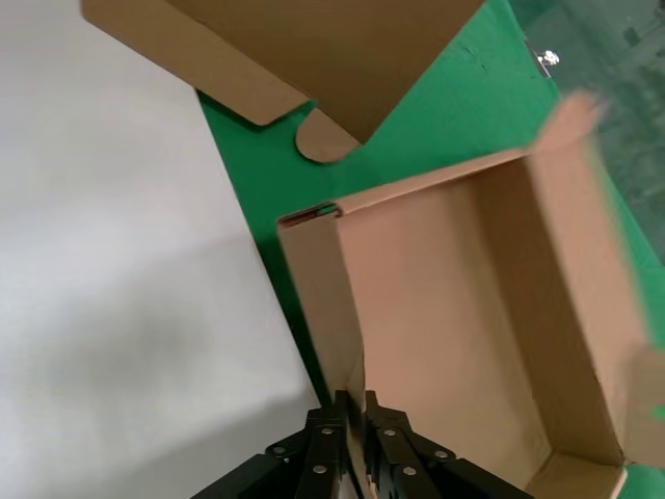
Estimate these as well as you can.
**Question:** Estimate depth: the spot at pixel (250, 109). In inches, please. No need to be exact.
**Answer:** 11

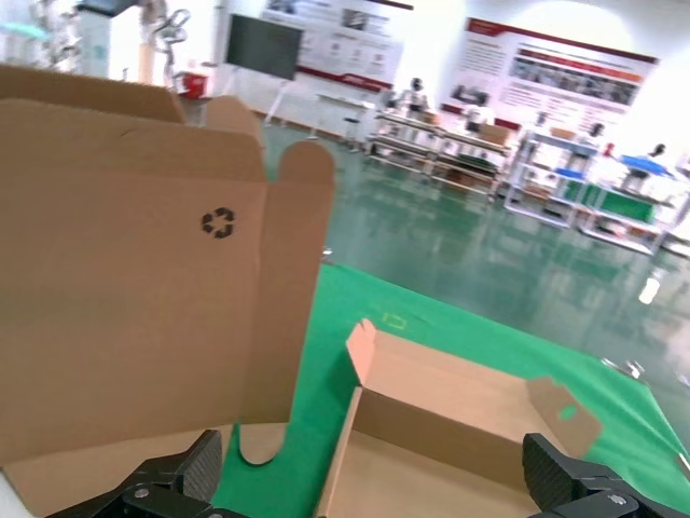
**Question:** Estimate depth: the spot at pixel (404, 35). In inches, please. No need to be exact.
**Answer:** 222

